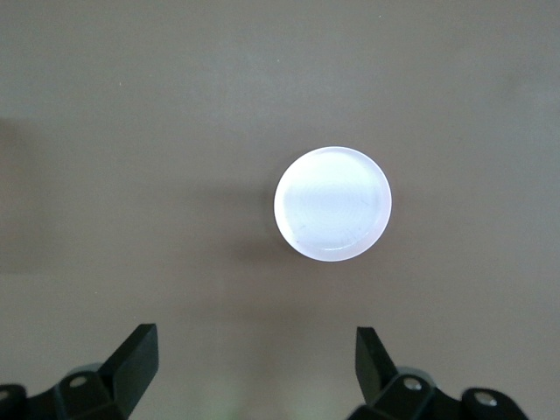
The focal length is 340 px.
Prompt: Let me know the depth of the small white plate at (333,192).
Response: about 54.4 centimetres

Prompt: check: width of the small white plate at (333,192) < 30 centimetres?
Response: yes

